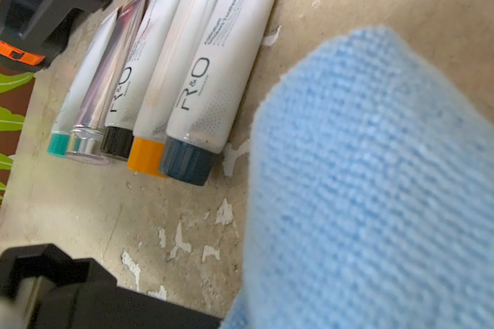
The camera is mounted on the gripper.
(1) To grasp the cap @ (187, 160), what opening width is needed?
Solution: About 1.8 cm
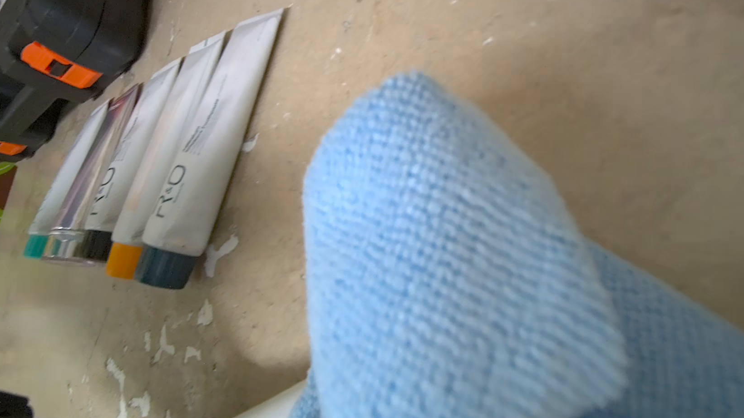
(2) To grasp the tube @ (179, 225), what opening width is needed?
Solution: About 3.5 cm
